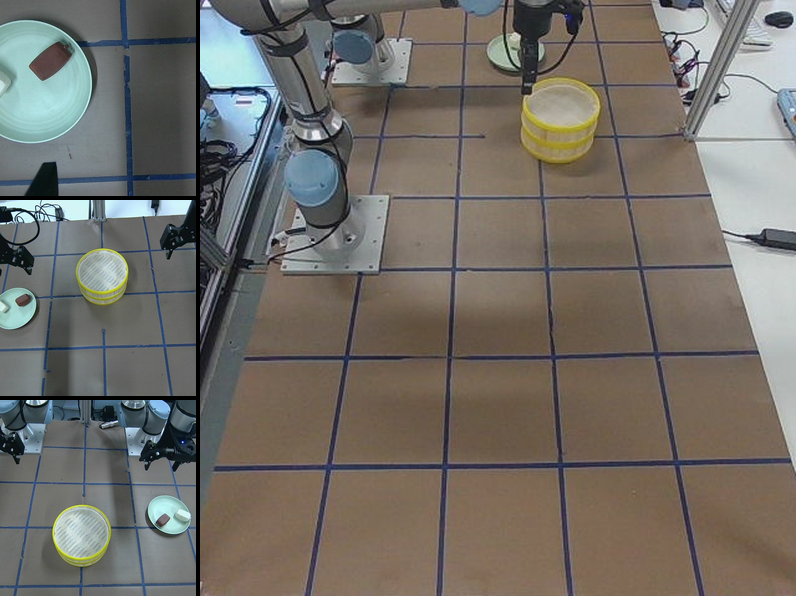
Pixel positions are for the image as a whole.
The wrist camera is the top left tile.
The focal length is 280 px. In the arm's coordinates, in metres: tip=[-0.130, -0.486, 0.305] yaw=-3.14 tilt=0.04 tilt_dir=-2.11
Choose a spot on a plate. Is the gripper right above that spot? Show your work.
Plate: at (63, 110)
Spot straight below the gripper: (123, 89)
Gap right in the picture ≈ -0.103 m
Gap up in the picture ≈ -0.033 m
Picture right, in the arm's axes = (cos(yaw), sin(yaw)) = (cos(-3.14), sin(-3.14)) = (-1.000, -0.002)
Picture up, in the arm's axes = (-sin(yaw), cos(yaw)) = (0.002, -1.000)
Move = gap right · picture right + gap up · picture up = -0.103 · (-1.000, -0.002) + (-0.033) · (0.002, -1.000) = (0.103, 0.033) m
New position = tip + move = (-0.130, -0.486) + (0.103, 0.033) = (-0.027, -0.453) m
Distance to move = √(0.103² + 0.033²) = 0.108 m
Lined up (within 0.02 m)? 0.108 ≥ 0.02, so no
